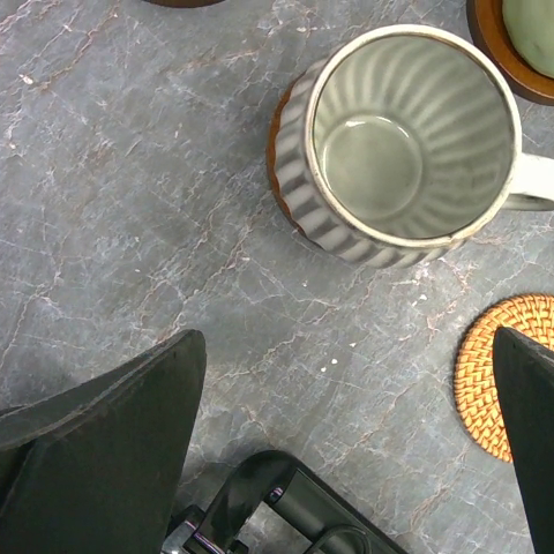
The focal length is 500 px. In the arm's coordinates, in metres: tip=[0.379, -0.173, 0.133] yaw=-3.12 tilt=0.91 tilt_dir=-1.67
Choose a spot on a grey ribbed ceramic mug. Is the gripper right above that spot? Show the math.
Grey ribbed ceramic mug: pixel (401, 162)
Spot straight below the gripper: (314, 317)
Offset right in the image ≈ 0.045 m
Offset up in the image ≈ 0.082 m
Image right, in the arm's axes = (cos(yaw), sin(yaw)) = (cos(-3.12), sin(-3.12)) = (-1.000, -0.022)
Image up, in the arm's axes = (-sin(yaw), cos(yaw)) = (0.022, -1.000)
Move = offset right * image right + offset up * image up = 0.045 * (-1.000, -0.022) + 0.082 * (0.022, -1.000) = (-0.043, -0.083) m
New position = tip + move = (0.379, -0.173) + (-0.043, -0.083) = (0.336, -0.256) m
Distance to move = sqrt((-0.043)^2 + (-0.083)^2) = 0.093 m
Lined up (within 0.02 m)? 0.093 >= 0.02, so no
